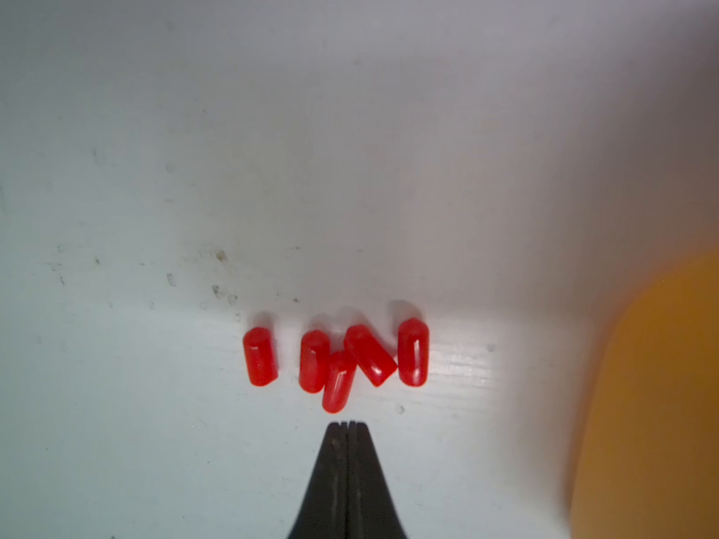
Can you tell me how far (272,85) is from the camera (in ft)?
0.344

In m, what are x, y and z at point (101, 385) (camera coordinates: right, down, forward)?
(-0.132, 0.056, 0.152)

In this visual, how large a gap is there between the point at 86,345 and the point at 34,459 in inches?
3.70

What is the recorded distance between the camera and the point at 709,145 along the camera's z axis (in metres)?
0.091

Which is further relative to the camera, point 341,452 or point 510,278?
point 510,278

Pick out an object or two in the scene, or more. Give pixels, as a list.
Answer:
- tray (695, 373)

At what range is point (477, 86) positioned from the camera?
0.096m

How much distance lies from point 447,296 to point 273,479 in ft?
0.402

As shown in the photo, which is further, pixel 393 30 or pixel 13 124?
pixel 13 124

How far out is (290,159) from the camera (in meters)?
0.110

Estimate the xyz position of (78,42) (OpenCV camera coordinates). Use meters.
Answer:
(-0.106, -0.081, 0.110)

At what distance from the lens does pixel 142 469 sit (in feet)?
0.536

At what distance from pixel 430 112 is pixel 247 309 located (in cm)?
10.0

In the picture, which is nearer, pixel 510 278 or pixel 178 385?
pixel 510 278

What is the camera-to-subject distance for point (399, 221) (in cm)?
11.0

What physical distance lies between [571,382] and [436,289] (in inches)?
2.40

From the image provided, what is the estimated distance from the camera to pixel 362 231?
113 millimetres

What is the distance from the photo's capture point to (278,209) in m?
0.116
